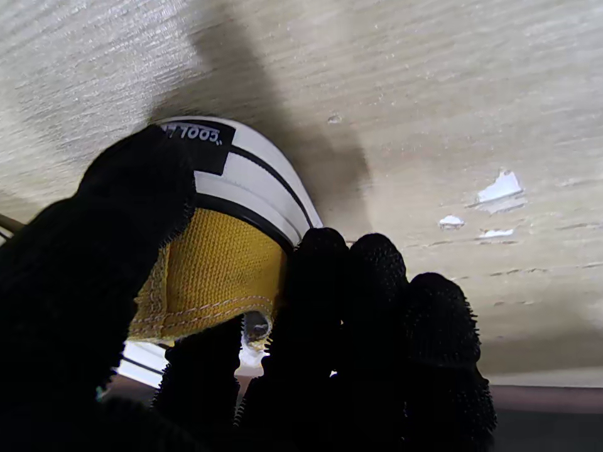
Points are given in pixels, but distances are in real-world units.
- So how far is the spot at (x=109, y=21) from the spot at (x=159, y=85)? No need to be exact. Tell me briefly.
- I'd say 2 cm.
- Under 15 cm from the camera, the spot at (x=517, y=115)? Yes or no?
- yes
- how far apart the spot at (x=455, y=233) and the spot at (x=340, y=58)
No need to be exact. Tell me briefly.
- Best guess: 11 cm.
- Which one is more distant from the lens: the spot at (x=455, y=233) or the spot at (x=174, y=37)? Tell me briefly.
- I think the spot at (x=455, y=233).
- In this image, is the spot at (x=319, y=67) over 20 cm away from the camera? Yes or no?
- no
